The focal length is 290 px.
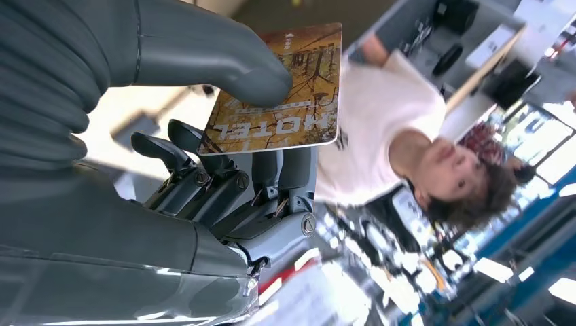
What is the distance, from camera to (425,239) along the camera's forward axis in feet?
6.05

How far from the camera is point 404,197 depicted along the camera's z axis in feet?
6.32

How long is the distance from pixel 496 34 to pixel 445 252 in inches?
73.14

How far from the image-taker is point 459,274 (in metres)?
1.77

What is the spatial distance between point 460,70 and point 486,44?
10.36 inches

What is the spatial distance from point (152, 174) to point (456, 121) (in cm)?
286.9

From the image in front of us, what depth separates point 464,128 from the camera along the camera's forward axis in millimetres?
2696

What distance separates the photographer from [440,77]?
2.60 m

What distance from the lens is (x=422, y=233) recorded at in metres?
1.85

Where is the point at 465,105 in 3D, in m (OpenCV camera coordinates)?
(1.677, -0.576, 2.727)

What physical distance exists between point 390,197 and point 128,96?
1.80 metres

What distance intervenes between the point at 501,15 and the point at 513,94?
65.6 centimetres

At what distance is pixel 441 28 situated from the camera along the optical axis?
260.9 cm

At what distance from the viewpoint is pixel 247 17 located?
1.457 feet

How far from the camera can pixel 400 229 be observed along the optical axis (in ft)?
6.32

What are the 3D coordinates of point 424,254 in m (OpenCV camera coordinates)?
(0.886, 0.566, 1.880)

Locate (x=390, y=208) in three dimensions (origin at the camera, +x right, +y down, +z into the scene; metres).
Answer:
(0.697, 0.278, 1.962)

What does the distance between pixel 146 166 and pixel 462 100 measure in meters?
2.94
